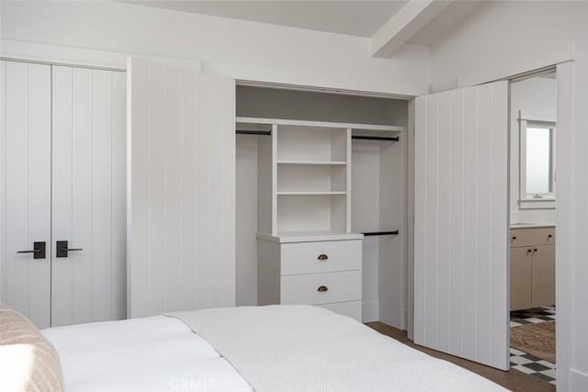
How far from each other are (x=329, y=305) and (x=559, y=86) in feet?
7.27

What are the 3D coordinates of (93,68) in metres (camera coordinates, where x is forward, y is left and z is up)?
(2.99, 1.24, 0.79)

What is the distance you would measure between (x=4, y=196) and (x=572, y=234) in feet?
10.9

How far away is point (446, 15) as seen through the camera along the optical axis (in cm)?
365

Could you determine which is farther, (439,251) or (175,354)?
(439,251)

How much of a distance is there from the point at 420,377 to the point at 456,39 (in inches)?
125

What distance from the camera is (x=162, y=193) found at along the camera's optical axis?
2.90m

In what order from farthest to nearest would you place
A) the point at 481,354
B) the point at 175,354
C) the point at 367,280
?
1. the point at 367,280
2. the point at 481,354
3. the point at 175,354

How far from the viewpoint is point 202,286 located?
3.10 m

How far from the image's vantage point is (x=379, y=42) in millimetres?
3758

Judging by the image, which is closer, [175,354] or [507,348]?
[175,354]

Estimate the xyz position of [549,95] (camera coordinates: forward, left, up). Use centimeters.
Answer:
(545, -287, 112)

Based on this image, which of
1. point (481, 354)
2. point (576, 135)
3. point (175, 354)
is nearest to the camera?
point (175, 354)

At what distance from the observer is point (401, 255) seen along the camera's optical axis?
4.39 metres

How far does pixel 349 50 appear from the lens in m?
3.80

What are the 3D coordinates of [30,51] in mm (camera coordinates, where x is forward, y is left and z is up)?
(2848, 1543, 845)

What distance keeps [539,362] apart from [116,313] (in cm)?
297

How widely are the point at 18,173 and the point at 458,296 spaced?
3033 millimetres

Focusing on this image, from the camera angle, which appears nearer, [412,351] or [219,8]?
[412,351]

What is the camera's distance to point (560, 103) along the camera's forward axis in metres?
2.93

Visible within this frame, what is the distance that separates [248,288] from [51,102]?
218 cm

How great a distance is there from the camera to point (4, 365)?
1084 millimetres

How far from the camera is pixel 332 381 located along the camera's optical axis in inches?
51.6
